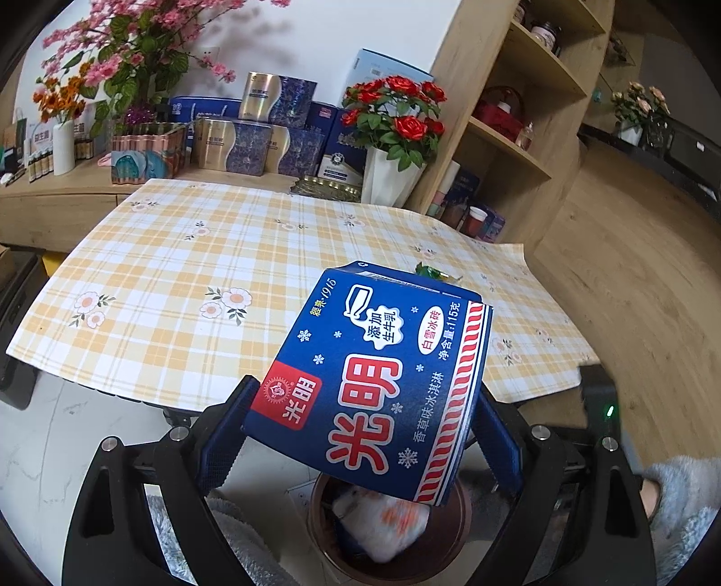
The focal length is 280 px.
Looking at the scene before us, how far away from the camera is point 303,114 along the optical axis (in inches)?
27.20

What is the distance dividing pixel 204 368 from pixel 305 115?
77.2 cm

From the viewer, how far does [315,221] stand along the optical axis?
55.9cm

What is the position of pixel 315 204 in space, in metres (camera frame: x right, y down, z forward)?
(-0.102, -0.225, 0.629)

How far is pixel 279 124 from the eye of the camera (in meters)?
0.699

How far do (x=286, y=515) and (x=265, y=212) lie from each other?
69.4 cm

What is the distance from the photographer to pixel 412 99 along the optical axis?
535mm

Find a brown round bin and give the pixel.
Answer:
(455, 537)

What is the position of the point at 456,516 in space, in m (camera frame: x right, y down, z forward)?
(0.163, 0.363, 0.337)

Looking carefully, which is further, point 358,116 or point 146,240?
point 358,116

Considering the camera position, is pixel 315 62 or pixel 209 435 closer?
pixel 209 435

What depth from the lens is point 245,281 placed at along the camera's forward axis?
0.353 metres

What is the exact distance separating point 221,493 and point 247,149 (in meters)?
0.937

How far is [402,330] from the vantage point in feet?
0.345

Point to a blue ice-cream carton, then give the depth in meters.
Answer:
[374, 374], 0.096 meters

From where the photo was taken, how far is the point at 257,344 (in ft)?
0.943

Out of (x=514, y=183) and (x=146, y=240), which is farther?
(x=514, y=183)

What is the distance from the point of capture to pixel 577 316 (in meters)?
0.715

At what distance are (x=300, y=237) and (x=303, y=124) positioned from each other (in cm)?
48.2
